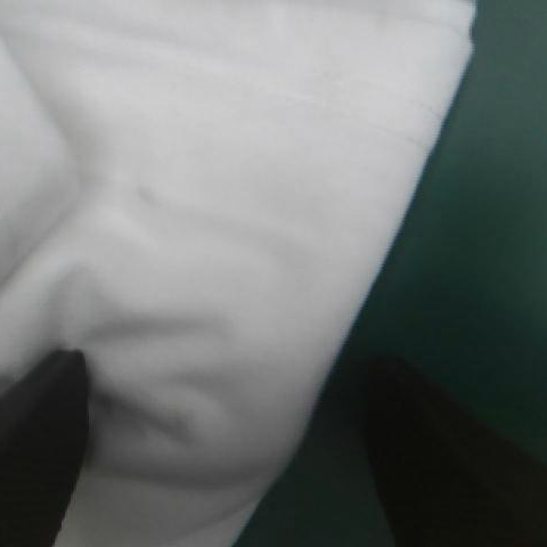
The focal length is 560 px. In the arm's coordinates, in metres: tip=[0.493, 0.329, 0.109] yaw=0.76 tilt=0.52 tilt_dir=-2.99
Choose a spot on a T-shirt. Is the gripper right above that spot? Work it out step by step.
T-shirt: at (201, 171)
Going straight down, the gripper lands at: (227, 394)
Gap right in the picture ≈ -0.008 m
Gap up in the picture ≈ 0.048 m
Picture right, in the arm's axes = (cos(yaw), sin(yaw)) = (cos(0.76), sin(0.76)) = (0.725, 0.689)
Picture up, in the arm's axes = (-sin(yaw), cos(yaw)) = (-0.689, 0.725)
Move = gap right * picture right + gap up * picture up = -0.008 * (0.725, 0.689) + 0.048 * (-0.689, 0.725) = (-0.039, 0.029) m
New position = tip + move = (0.493, 0.329) + (-0.039, 0.029) = (0.454, 0.358) m
Distance to move = sqrt((-0.039)^2 + 0.029^2) = 0.049 m
Lined up (within 0.02 m)? 0.049 >= 0.02, so no
